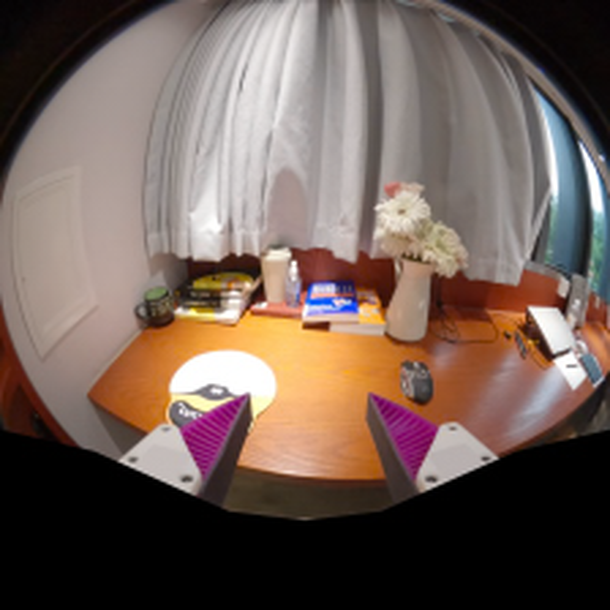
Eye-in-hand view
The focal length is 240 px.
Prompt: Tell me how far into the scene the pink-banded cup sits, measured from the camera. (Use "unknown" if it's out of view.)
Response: unknown

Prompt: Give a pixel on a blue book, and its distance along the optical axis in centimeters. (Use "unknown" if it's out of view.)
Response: [333, 300], 67.1 cm

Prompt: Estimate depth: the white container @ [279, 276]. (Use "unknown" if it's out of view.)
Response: 67.5 cm

